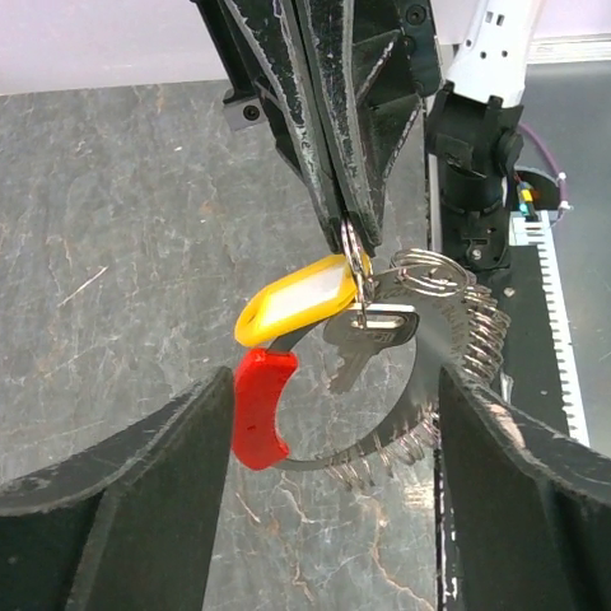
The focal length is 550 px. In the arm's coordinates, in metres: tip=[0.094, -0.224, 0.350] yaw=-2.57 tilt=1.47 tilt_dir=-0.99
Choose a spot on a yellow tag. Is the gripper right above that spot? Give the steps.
Yellow tag: pixel (315, 292)
Spot straight below the gripper: (396, 567)
Gap right in the image ≈ -0.002 m
Gap up in the image ≈ 0.015 m
Image right, in the arm's axes = (cos(yaw), sin(yaw)) = (cos(-2.57), sin(-2.57)) = (-0.841, -0.541)
Image up, in the arm's axes = (-sin(yaw), cos(yaw)) = (0.541, -0.841)
Move = gap right × image right + gap up × image up = -0.002 × (-0.841, -0.541) + 0.015 × (0.541, -0.841) = (0.010, -0.012) m
New position = tip + move = (0.094, -0.224) + (0.010, -0.012) = (0.104, -0.236) m
Length of the move = √(0.010² + (-0.012)²) = 0.016 m
Lined up (within 0.02 m)? 0.016 < 0.02, so yes
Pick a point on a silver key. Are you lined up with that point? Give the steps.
Silver key: pixel (360, 337)
Spot straight below the gripper: (396, 567)
Gap right in the image ≈ 0.008 m, after correcting for the viewing angle (in raw pixels, the point is left of the landing spot)
Gap up in the image ≈ 0.007 m
Image right, in the arm's axes = (cos(yaw), sin(yaw)) = (cos(-2.57), sin(-2.57)) = (-0.841, -0.541)
Image up, in the arm's axes = (-sin(yaw), cos(yaw)) = (0.541, -0.841)
Move = gap right × image right + gap up × image up = 0.008 × (-0.841, -0.541) + 0.007 × (0.541, -0.841) = (-0.003, -0.010) m
New position = tip + move = (0.094, -0.224) + (-0.003, -0.010) = (0.091, -0.234) m
Length of the move = √((-0.003)² + (-0.010)²) = 0.010 m
Lined up (within 0.02 m)? 0.010 < 0.02, so yes
